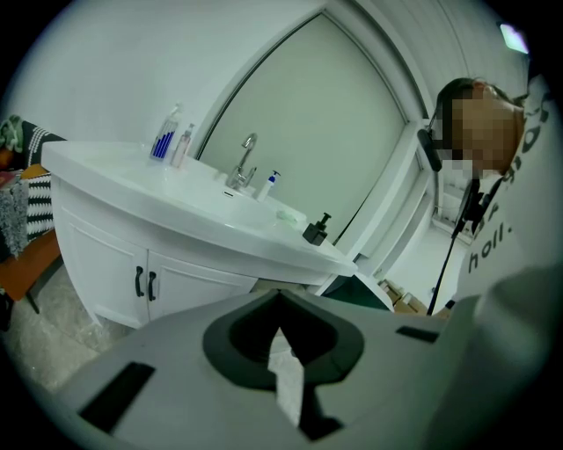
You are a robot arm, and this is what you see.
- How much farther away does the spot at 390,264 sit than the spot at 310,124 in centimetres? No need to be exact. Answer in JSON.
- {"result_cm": 143}
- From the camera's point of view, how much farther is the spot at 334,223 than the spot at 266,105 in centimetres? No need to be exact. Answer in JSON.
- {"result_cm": 70}
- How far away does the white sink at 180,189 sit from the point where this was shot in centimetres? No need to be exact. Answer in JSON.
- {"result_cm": 38}
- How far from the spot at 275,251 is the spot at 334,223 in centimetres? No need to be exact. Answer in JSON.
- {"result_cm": 123}
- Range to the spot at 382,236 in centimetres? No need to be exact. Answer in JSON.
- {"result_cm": 186}
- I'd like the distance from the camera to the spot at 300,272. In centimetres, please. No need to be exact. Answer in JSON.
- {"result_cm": 41}
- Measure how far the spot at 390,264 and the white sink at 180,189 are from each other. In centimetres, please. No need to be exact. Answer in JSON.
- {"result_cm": 333}
